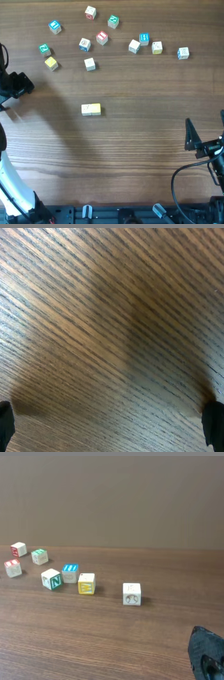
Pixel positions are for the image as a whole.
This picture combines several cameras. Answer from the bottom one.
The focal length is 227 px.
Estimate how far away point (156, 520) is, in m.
0.58
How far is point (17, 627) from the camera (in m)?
0.37
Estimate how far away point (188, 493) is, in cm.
53.8
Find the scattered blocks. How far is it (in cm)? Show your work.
Location: (51, 579)
Opposite edges: (47, 570), (56, 588)
Size in the image = sqrt((56 - 47)^2 + (588 - 570)^2) = 20 px
True size: about 4.3 cm
Depth = focal length * true size / size in the image = 227 * 4.3 / 20 = 48.8 cm
